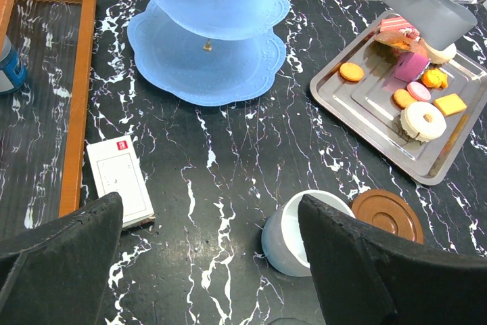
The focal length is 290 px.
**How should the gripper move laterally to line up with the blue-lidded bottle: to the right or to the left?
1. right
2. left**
2

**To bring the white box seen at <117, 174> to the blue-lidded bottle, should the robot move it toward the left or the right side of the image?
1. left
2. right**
1

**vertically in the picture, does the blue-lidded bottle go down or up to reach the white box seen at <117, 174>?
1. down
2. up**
1

